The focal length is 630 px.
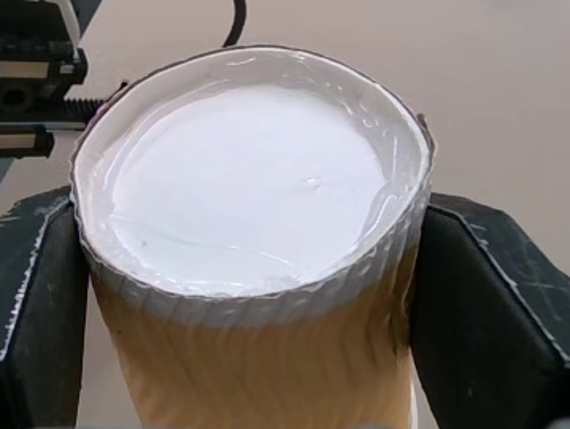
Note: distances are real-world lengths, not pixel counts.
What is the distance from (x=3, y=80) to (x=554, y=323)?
0.183 m

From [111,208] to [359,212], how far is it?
3.5cm

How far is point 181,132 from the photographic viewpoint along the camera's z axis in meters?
0.102

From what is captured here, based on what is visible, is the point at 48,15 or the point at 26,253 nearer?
the point at 26,253

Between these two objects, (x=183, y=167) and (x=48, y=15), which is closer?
(x=183, y=167)

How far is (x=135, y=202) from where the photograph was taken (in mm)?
91

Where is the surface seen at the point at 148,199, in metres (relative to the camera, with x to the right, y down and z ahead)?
(-0.020, -0.002, 0.091)

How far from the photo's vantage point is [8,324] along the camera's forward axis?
0.060 metres

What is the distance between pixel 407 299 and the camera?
9.3 cm

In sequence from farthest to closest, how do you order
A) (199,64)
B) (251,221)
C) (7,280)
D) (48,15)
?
(48,15) > (199,64) > (251,221) > (7,280)

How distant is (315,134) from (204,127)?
0.018 meters

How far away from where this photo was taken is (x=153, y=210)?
9.0cm

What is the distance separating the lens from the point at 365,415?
3.76 inches

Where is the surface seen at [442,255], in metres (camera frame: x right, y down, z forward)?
(0.021, 0.005, 0.087)

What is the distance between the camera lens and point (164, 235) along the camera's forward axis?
85 mm

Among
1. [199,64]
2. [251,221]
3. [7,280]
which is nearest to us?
[7,280]

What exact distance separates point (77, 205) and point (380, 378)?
5.1 cm

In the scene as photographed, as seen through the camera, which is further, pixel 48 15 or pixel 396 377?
pixel 48 15

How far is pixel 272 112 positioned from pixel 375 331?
4.0 cm

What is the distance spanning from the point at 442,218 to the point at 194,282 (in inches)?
1.37

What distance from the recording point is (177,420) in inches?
3.69

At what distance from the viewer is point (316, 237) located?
83 mm

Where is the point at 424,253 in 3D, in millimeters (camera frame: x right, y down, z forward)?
(20, 5, 93)
